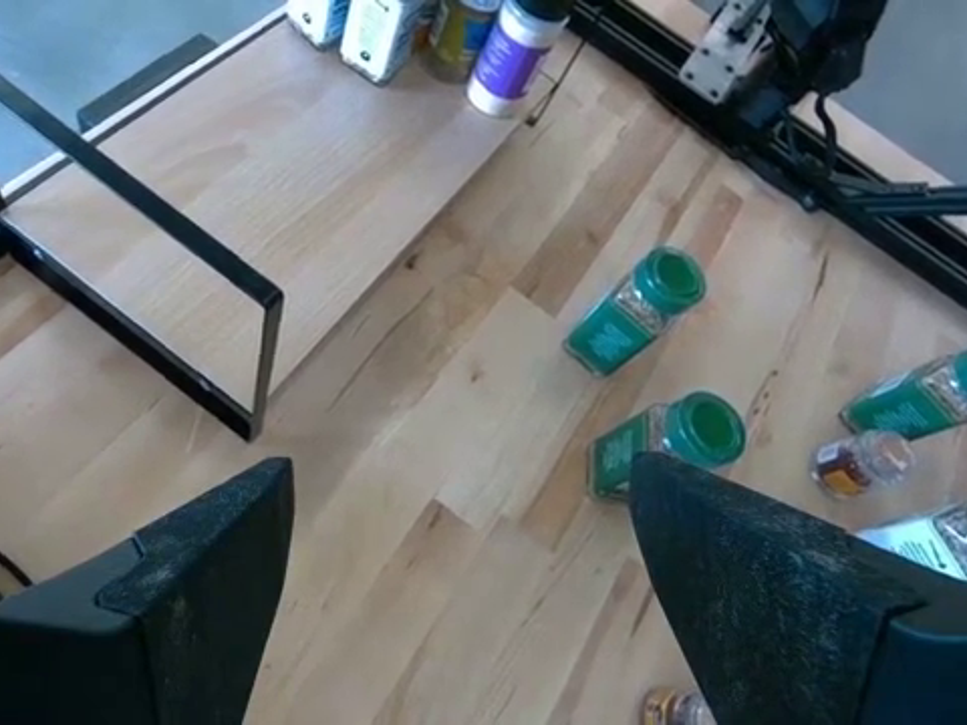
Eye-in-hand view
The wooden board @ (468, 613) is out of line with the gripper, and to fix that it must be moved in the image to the left.
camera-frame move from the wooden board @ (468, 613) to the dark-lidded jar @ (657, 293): 12 cm right, 20 cm up and 1 cm forward
